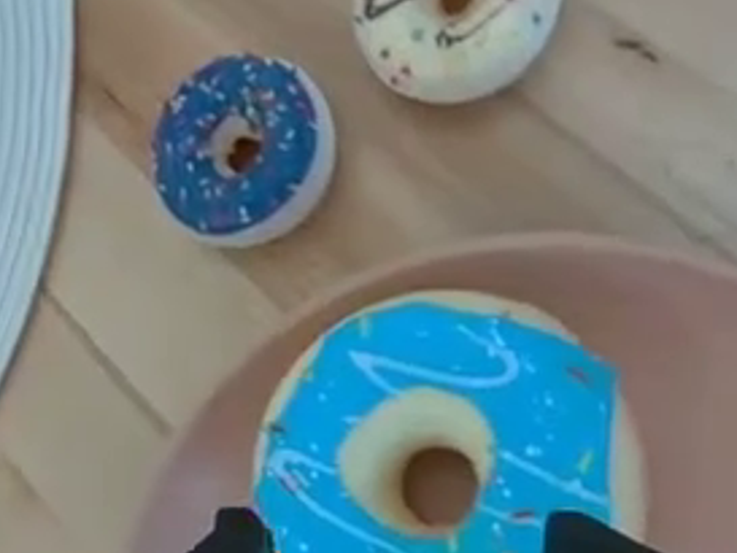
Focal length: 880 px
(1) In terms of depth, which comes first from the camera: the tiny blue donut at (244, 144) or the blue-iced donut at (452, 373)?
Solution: blue-iced donut
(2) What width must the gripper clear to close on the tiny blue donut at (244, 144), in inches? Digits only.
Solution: 1.9
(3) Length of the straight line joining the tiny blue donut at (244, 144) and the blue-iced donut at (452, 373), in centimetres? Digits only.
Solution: 9.3
